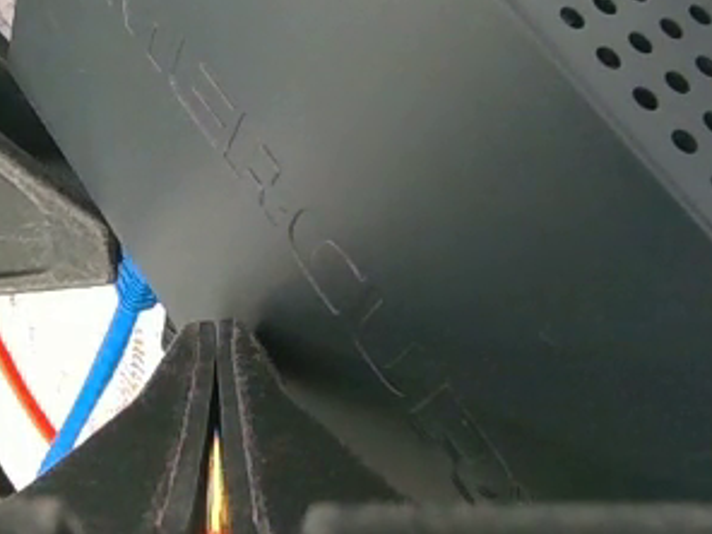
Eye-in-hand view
1. Measure how far the spot at column 198, row 400 and the spot at column 371, row 119 are from each other.
(A) 1.5 inches (B) 1.0 inches
(A)
2. Measure how far the spot at column 662, row 477 and the spot at column 294, row 150 are from each other.
(A) 2.1 inches (B) 1.1 inches
(A)
3. Measure how far the spot at column 607, row 227 and the spot at column 25, row 434 are from each other.
(A) 3.3 inches (B) 5.3 inches (C) 8.6 inches (D) 13.8 inches
(D)
4. What distance is the spot at column 662, row 477 from the camera at?
(A) 6.2 inches (B) 3.7 inches
(B)
5. Can you tell how far the spot at column 25, row 434 is from the camera?
(A) 1.7 inches (B) 3.5 inches (C) 7.3 inches (D) 15.3 inches
(D)
6. Need the closer of the spot at column 294, row 150 and the spot at column 607, row 227 to the camera.
(A) the spot at column 294, row 150 (B) the spot at column 607, row 227
(B)
7. is the camera less than 2 inches away from the spot at column 371, row 119
(A) Yes (B) No
(B)
